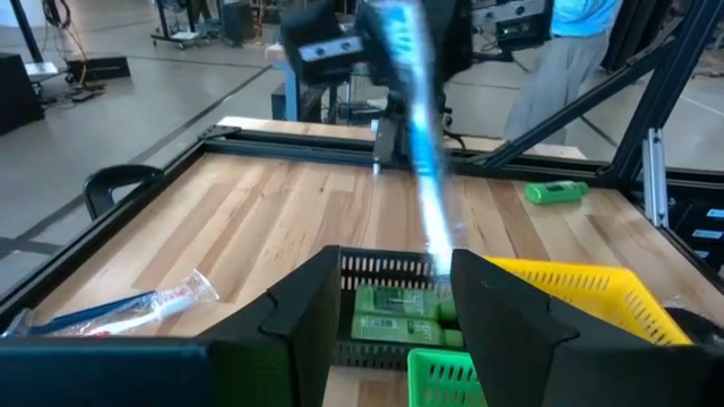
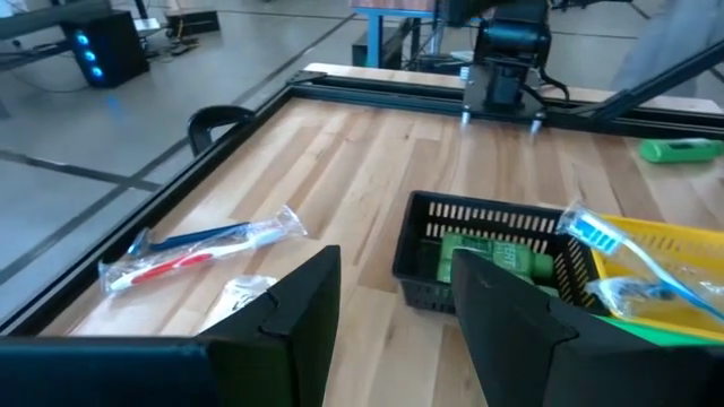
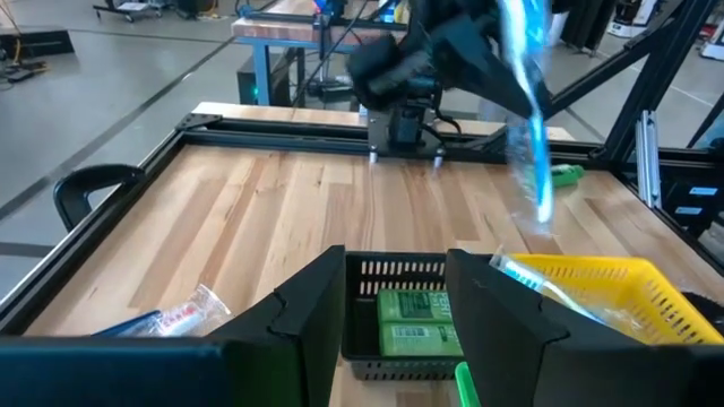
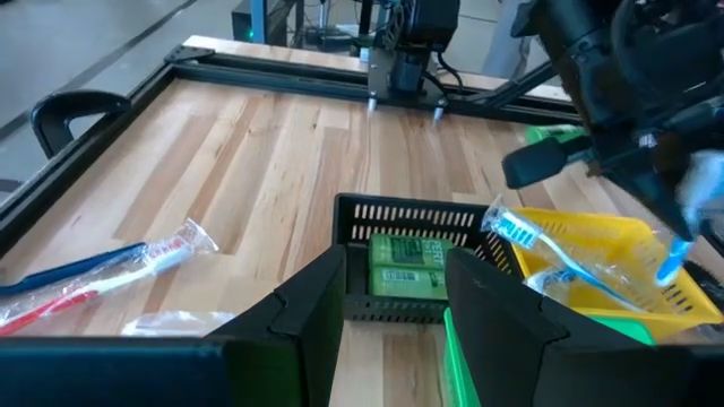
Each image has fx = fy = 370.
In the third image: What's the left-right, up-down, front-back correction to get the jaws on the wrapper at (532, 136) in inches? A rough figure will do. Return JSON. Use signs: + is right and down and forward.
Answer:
{"right_in": 4, "down_in": -1, "forward_in": 5}
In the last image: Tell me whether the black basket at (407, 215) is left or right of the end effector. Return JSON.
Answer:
{"estimate": "right"}
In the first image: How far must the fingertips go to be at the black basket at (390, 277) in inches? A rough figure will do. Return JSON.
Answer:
{"estimate_in": 11}
